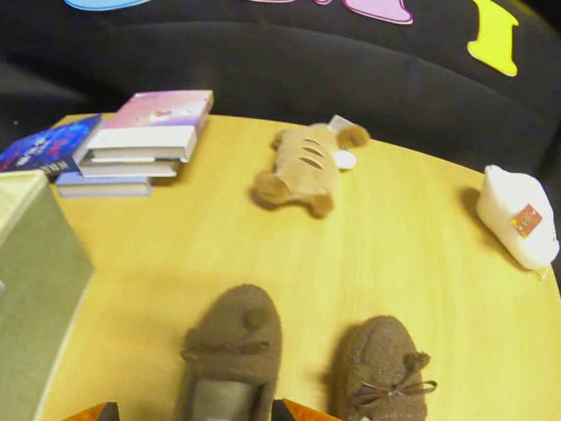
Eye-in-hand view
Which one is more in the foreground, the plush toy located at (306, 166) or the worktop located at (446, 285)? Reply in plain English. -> Of the two, the plush toy located at (306, 166) and the worktop located at (446, 285), the one nearest the camera is the worktop.
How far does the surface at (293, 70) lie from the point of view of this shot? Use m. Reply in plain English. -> Relative to the camera, the surface at (293, 70) sits at a depth of 0.682 m.
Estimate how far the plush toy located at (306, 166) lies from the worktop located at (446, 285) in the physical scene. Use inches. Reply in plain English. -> In the real scene, the worktop located at (446, 285) and the plush toy located at (306, 166) are separated by 10.9 in, point to point.
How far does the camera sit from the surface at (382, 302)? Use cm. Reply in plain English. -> The range from the camera to the surface at (382, 302) is 37.5 cm.
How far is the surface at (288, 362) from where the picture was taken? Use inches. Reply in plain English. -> Measured from the camera, the surface at (288, 362) is 12.0 in away.
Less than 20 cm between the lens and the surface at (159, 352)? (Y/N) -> N.
